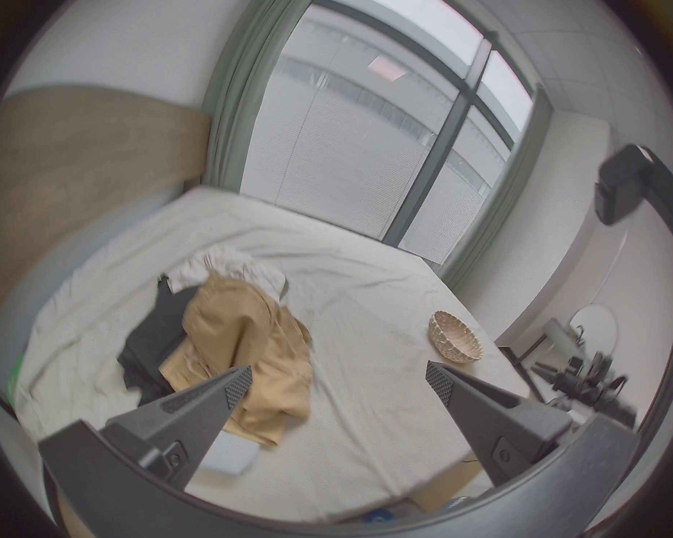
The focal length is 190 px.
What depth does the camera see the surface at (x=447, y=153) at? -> 124 cm
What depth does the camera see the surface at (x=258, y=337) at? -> 26 cm
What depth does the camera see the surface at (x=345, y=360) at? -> 46 cm
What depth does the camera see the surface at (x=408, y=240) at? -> 165 cm
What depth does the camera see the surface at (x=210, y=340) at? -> 23 cm
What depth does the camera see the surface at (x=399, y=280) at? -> 104 cm
